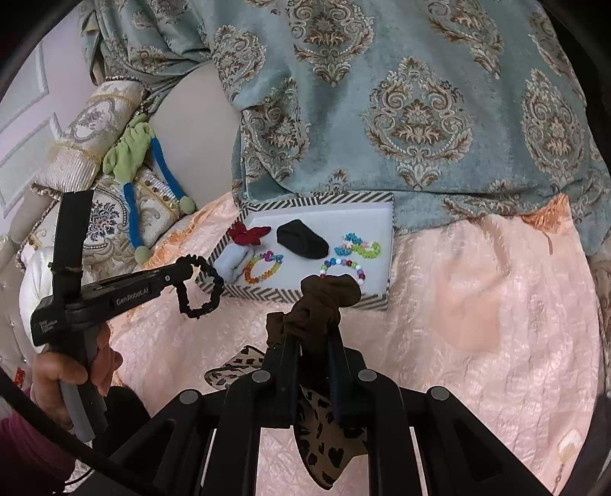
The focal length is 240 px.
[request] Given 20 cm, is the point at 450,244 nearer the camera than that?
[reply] No.
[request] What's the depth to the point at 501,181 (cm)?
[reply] The camera is 29.2 cm from the point at 501,181.
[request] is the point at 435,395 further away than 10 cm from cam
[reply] No.
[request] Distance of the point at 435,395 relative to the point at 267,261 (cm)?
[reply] About 38.0 cm.
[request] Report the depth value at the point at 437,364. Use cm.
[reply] Maybe 20.7 cm.
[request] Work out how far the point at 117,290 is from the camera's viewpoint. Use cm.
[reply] Its depth is about 12.5 cm.
